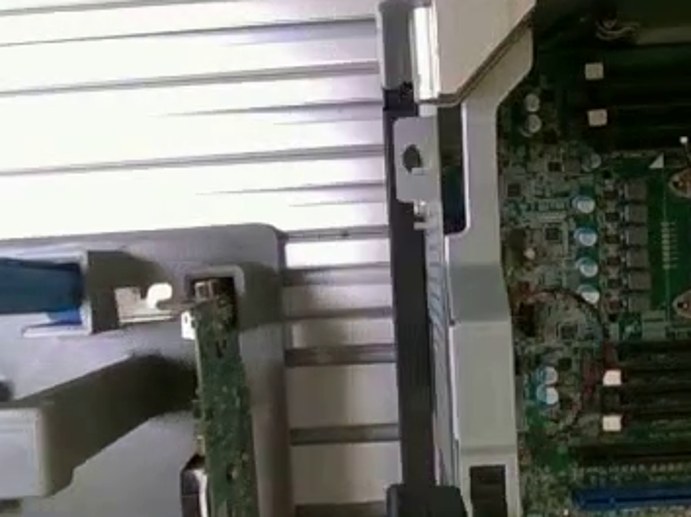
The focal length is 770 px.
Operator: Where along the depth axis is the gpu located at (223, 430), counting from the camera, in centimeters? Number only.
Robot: 31.8
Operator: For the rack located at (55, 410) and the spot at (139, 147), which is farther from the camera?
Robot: spot at (139, 147)
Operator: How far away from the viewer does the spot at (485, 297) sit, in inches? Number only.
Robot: 8.3
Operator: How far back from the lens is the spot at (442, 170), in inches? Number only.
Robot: 8.8
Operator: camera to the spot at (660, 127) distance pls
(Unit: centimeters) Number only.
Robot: 34.7
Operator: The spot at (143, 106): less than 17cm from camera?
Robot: no
